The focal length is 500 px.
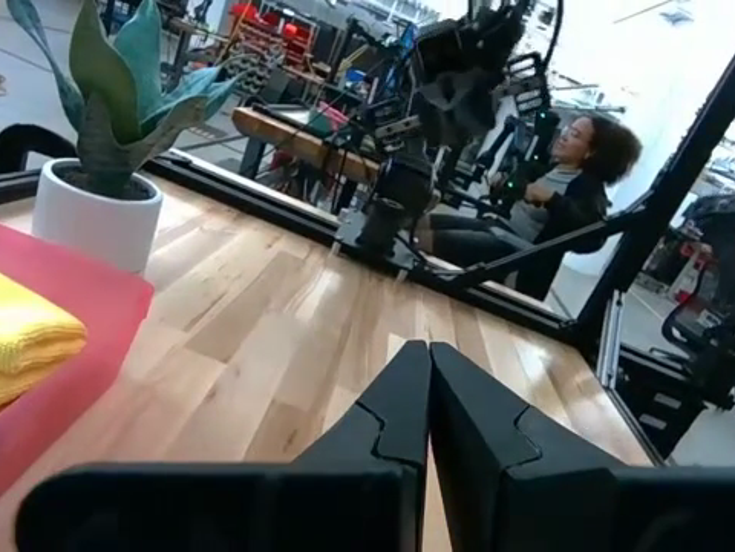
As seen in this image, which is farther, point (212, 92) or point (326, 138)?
point (326, 138)

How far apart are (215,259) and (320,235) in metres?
0.22

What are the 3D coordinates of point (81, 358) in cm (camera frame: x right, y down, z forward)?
(-15.5, 4.5, 27.5)

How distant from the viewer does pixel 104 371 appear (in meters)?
0.32

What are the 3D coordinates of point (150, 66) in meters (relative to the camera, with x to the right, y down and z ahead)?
(-0.206, -0.200, 0.482)

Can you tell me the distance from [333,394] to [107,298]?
190 mm

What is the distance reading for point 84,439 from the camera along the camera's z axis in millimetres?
293

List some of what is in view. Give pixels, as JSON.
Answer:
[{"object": "seated person", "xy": [581, 169]}]

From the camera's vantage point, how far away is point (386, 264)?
30.06 inches

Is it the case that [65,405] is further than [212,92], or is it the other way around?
[212,92]

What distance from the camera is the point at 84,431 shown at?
0.976 feet

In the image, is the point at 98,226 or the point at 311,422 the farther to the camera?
the point at 98,226

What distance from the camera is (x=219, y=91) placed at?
0.47 metres

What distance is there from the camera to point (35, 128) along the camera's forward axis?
59.1cm

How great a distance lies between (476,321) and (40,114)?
13.067 feet

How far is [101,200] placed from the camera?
424mm

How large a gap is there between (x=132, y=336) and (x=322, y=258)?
15.61 inches

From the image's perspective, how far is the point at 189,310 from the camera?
461 mm
